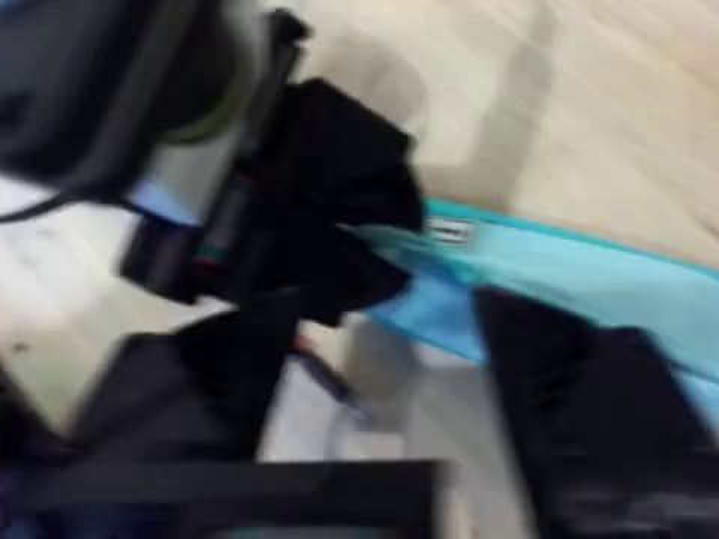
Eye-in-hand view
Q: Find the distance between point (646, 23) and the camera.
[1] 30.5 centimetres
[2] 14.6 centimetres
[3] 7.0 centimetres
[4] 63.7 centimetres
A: 1
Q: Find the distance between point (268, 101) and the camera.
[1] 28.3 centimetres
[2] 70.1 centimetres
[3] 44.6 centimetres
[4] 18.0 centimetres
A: 4
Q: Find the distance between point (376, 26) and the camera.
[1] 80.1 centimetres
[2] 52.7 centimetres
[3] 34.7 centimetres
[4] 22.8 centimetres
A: 3
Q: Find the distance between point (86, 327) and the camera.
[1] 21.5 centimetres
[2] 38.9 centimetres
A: 2
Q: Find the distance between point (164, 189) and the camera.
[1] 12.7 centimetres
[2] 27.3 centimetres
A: 1
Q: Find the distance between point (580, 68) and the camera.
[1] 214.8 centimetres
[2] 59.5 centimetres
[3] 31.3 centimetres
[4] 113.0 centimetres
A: 3
